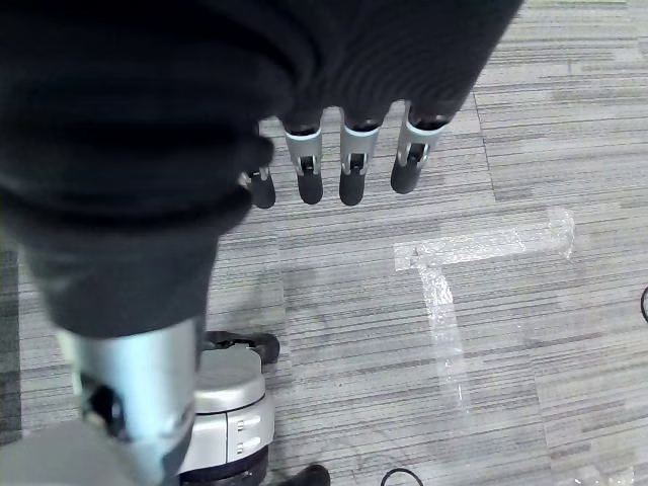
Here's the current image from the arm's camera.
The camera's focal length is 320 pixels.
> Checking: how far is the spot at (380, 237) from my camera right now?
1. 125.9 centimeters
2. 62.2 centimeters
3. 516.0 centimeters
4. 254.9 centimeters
2
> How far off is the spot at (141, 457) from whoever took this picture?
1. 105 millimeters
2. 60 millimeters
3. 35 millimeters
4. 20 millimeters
1
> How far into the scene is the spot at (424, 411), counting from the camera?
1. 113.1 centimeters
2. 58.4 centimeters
2
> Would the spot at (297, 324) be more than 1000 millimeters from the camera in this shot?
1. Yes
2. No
2
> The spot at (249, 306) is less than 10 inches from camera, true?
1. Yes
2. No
2
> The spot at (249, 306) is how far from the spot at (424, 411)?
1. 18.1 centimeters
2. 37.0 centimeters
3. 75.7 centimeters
2
